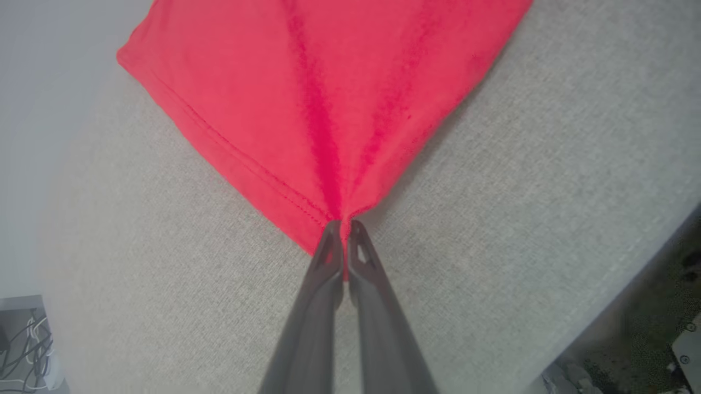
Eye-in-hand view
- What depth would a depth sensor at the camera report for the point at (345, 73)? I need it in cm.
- around 15.3 centimetres
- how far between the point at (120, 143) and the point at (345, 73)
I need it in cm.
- around 22.6 centimetres
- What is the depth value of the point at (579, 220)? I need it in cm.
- around 11.8 centimetres
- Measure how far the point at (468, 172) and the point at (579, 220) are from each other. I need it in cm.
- around 5.3 centimetres
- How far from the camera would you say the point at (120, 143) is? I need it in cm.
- around 24.0 centimetres
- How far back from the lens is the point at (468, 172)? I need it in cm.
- around 13.2 centimetres
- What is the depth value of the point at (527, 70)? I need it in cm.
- around 12.8 centimetres
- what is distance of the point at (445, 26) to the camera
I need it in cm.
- around 13.6 centimetres
